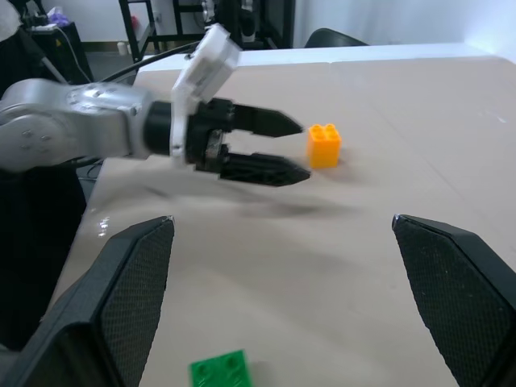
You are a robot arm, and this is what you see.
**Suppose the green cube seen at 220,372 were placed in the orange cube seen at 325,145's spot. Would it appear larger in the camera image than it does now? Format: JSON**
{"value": "no"}

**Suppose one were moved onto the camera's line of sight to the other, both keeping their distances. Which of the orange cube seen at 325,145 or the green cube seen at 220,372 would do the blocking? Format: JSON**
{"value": "the green cube"}

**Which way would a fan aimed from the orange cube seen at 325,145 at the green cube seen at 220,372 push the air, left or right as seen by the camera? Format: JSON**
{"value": "left"}

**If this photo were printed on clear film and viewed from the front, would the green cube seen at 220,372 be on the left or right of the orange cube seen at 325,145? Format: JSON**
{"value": "left"}

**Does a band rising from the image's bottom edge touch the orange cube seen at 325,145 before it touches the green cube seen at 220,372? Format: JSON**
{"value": "no"}

